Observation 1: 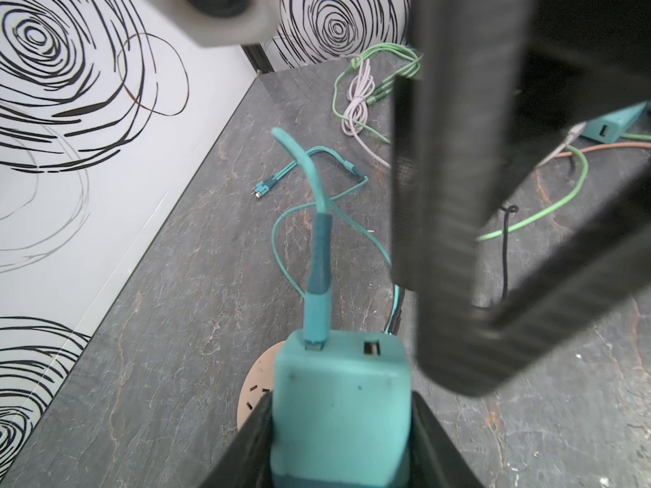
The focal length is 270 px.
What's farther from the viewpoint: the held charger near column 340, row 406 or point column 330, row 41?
Point column 330, row 41
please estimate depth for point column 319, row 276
82 mm
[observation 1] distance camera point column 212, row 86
588 mm
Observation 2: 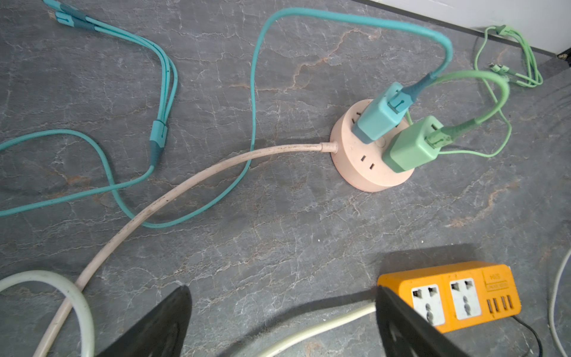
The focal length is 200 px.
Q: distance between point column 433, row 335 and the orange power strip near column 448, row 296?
197 mm
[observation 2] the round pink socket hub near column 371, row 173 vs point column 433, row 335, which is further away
The round pink socket hub near column 371, row 173
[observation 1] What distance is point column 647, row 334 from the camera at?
179 mm
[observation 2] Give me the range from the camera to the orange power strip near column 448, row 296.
204 mm
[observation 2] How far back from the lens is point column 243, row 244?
197 mm
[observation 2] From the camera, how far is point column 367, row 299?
214 mm
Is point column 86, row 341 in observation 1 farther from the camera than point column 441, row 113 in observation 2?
Yes
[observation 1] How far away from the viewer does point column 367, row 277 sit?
290 mm
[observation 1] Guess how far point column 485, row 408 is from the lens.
199 mm
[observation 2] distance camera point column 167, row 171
195 mm
